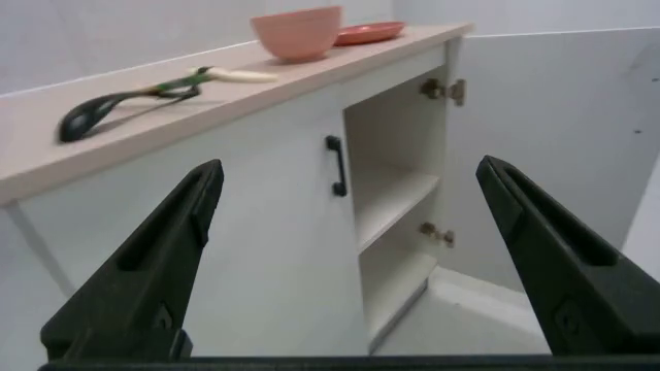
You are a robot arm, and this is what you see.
What's the camera's distance to point <213, 126>? I need it in millimetres. -> 374
how far away is point <580, 255> from the camera in this shot
I need it in millimetres. -> 91
which one is more distant point <603, 44> or point <243, 263> -> point <603, 44>
By what amount is point <381, 90> deeper than point <92, 200>? I need it in millimetres. -> 281
What depth would a depth sensor at the camera report for point <627, 339>? I need it in millimetres. -> 68
